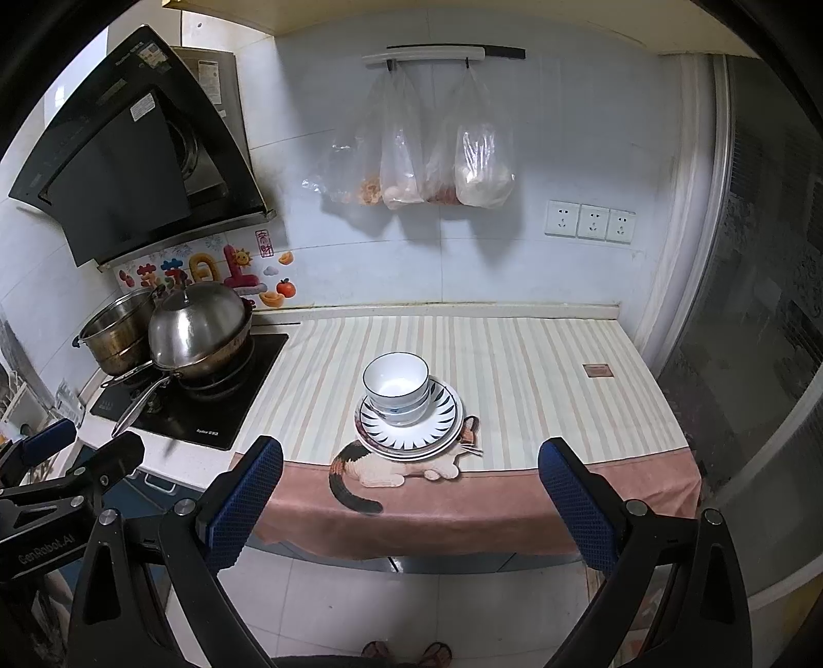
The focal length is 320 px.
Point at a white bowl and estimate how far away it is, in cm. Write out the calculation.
Position in the image: (395, 379)
Edge pixels: (363, 381), (428, 379)
Apparent span = √((428 − 363)² + (381 − 379)²) = 65 px
Real span ≈ 10.9 cm
Depth = focal length × real span / apparent span = 320 × 10.9 / 65 = 53.7 cm
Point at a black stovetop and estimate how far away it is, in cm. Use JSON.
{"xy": [173, 413], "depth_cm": 61.9}
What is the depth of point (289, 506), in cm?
46.9
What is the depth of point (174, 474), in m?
0.494
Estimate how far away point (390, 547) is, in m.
0.500
